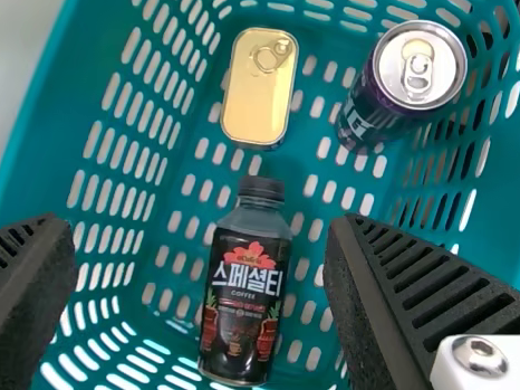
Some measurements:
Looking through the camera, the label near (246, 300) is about 33.4 cm away.
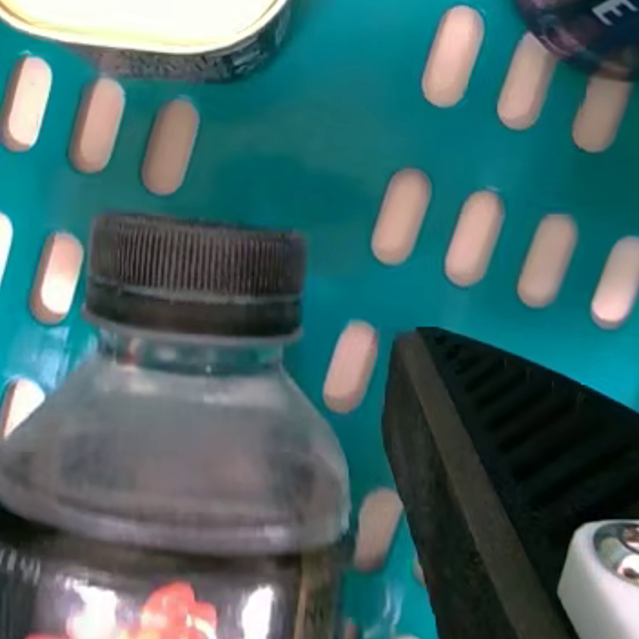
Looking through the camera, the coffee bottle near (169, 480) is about 10.9 cm away.
